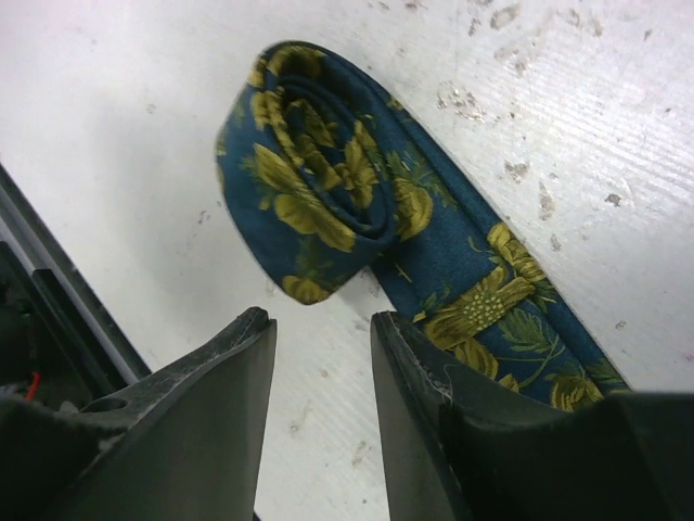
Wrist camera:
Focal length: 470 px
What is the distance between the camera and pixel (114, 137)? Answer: 0.310 m.
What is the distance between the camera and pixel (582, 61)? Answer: 0.159 m.
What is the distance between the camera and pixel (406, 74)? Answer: 0.194 m.
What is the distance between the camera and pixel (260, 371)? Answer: 0.127 m.
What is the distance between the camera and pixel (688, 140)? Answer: 0.144 m.
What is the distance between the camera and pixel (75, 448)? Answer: 0.041 m.
